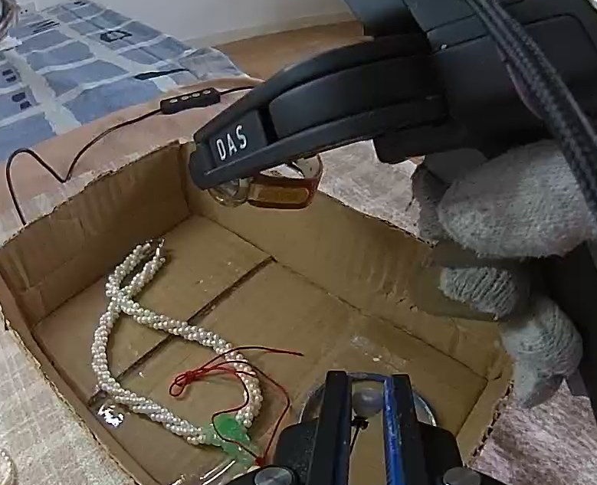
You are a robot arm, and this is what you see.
quick q: pixel (585, 379) farther from cam than pixel (31, 54)? Answer: No
Straight-line distance, pixel (201, 463) to pixel (2, 162)? Answer: Pixel (2, 162) lies at a distance from pixel (201, 463) of about 40.3 cm.
Ranking pixel (201, 463) and pixel (271, 260) by distance from the camera, which comes out farther? Answer: Seen from the camera, of pixel (201, 463) and pixel (271, 260) the further one is pixel (271, 260).
What's the depth of pixel (2, 162) in this frame? Answer: The estimated depth of pixel (2, 162) from the camera is 43.3 cm.
Is the distance from the camera to pixel (314, 43) smaller than the distance from the camera to pixel (252, 80)? Answer: No
how far pixel (31, 54) from pixel (252, 80) Answer: Between pixel (31, 54) and pixel (252, 80), the distance is 56.8 cm.
